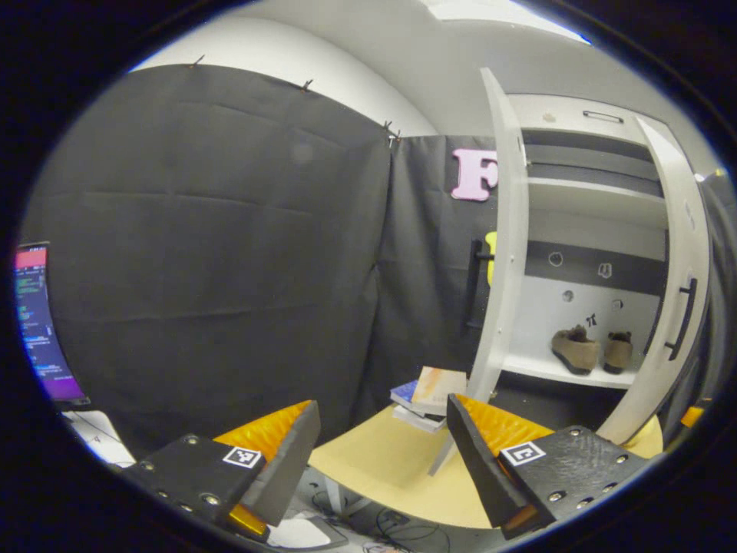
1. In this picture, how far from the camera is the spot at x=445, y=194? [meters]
1.095 meters or so.
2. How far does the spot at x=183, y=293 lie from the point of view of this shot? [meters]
0.543 meters from the camera.
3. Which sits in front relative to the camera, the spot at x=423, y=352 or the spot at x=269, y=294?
The spot at x=269, y=294 sits closer.
